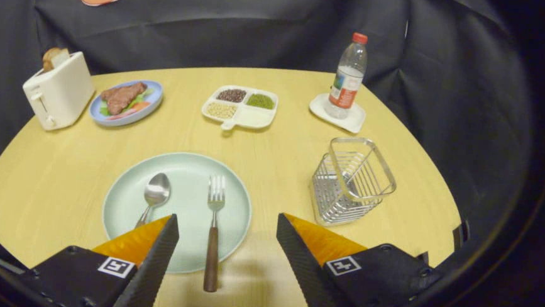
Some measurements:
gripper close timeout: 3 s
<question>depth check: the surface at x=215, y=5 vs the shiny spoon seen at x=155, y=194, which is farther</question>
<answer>The surface at x=215, y=5 is further away.</answer>
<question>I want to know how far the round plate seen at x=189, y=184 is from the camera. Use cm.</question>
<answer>That's 27.9 centimetres.</answer>
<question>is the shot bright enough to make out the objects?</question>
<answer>Yes, it's brightly lit and the objects are easy to make out.</answer>
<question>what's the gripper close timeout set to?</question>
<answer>The gripper close timeout is 3 s.</answer>
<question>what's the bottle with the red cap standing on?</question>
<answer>It's standing on a small white dish.</answer>
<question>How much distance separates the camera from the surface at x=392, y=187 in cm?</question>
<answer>Around 20.6 centimetres.</answer>
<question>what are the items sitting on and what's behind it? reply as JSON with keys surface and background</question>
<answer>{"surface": "light wood-coloured table", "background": "dark fabric-like backdrop"}</answer>
